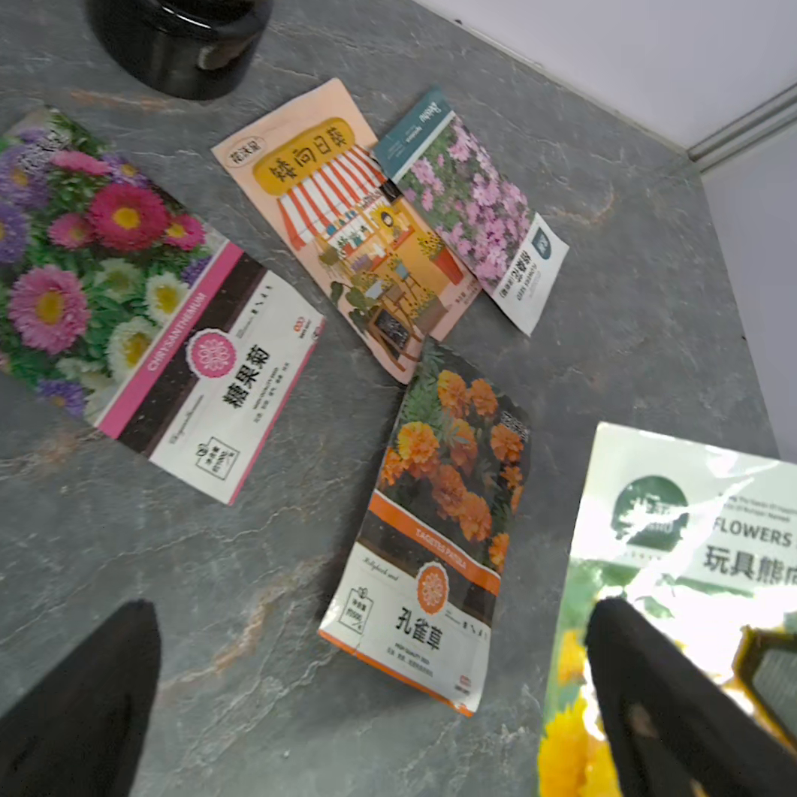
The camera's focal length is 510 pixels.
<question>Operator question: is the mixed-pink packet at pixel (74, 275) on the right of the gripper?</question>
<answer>no</answer>
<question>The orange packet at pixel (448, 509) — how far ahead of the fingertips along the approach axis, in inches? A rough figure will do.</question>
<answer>In the gripper's forward direction, the gap from the tips to the orange packet at pixel (448, 509) measures 6 in.</answer>
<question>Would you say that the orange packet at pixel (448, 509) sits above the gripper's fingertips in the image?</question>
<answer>Yes.</answer>
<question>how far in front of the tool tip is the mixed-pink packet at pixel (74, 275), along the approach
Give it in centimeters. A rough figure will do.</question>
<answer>Depth-wise, along the approach, the mixed-pink packet at pixel (74, 275) lies in front of the fingers by 16 cm.</answer>
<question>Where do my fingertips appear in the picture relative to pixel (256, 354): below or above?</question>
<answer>The fingertips appear below pixel (256, 354) in the picture.</answer>
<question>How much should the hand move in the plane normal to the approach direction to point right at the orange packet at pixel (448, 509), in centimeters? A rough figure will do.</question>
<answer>The in-plane displacement from the gripper axis to the orange packet at pixel (448, 509) amounts to 5 cm to the right and 13 cm down.</answer>
